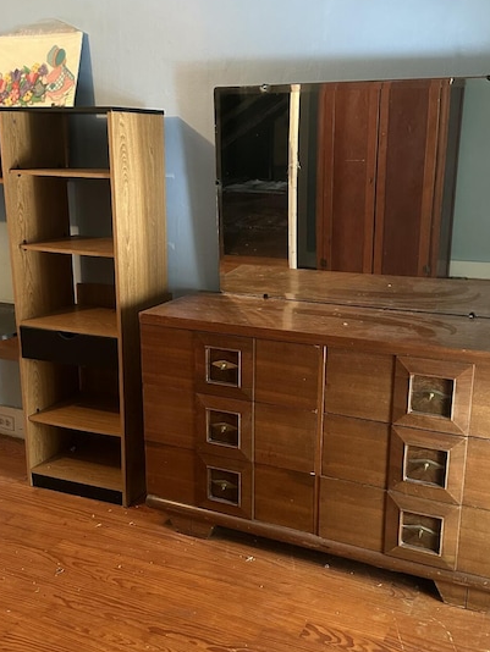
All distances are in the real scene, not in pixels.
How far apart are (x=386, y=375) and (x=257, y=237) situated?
2.51ft

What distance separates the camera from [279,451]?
92.7 inches

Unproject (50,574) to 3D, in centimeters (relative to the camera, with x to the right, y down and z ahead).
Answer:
(-63, 81, 235)

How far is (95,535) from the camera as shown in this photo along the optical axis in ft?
8.48

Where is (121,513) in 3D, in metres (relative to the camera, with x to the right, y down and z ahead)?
(-0.47, 0.71, 2.74)

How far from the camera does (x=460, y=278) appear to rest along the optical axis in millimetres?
2353

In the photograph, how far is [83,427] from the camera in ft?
9.24

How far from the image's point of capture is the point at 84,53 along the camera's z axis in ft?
9.51

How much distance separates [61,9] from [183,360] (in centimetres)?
150

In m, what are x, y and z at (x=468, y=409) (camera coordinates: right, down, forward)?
(0.62, 0.24, 2.06)

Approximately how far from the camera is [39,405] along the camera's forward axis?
296cm

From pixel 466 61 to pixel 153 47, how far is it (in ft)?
3.71

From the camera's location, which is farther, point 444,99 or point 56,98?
point 56,98

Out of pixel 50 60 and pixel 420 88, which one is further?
pixel 50 60

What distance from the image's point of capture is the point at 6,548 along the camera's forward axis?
250 cm

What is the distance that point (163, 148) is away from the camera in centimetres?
277

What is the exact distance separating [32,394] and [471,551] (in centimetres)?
174

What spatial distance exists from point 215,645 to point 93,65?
7.08 feet

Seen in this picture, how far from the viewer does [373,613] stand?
2156 millimetres

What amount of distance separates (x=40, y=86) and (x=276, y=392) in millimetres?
1595

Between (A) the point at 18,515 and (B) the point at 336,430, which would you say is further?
(A) the point at 18,515
